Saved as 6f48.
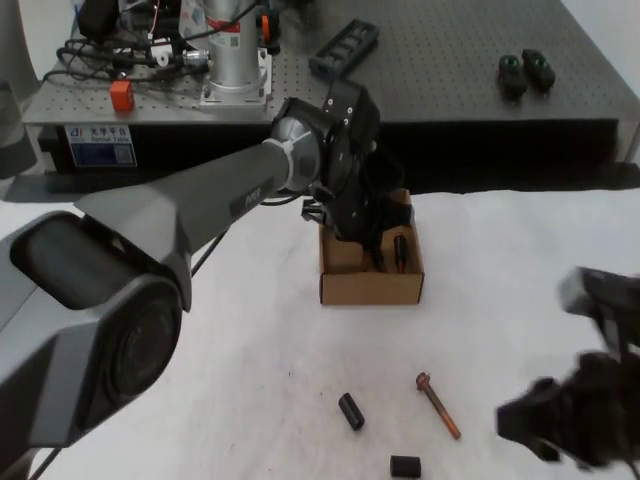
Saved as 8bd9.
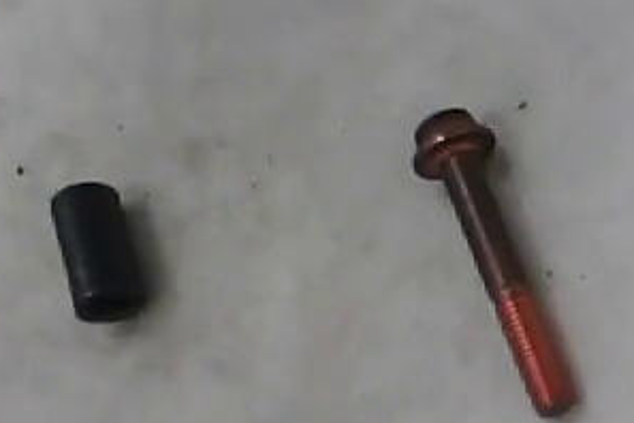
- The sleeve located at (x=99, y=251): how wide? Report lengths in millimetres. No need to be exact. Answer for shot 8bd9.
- ~17 mm.
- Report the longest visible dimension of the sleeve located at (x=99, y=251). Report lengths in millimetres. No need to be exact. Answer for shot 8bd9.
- ~33 mm.
